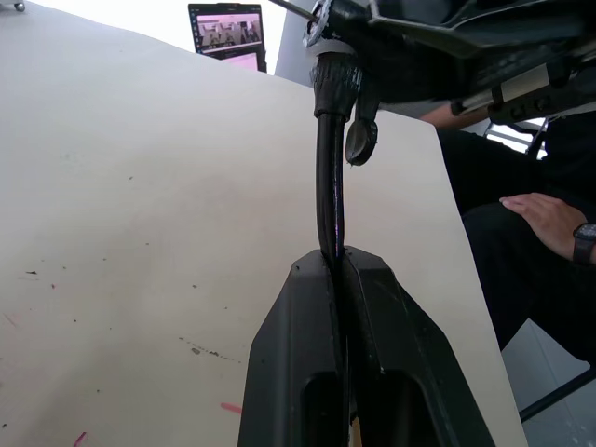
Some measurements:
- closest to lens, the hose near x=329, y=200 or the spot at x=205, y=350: hose near x=329, y=200
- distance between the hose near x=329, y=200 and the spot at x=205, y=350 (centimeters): 11.3
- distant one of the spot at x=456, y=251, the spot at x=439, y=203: spot at x=439, y=203
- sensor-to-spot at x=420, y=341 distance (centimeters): 6.4
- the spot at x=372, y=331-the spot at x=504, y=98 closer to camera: spot at x=372, y=331
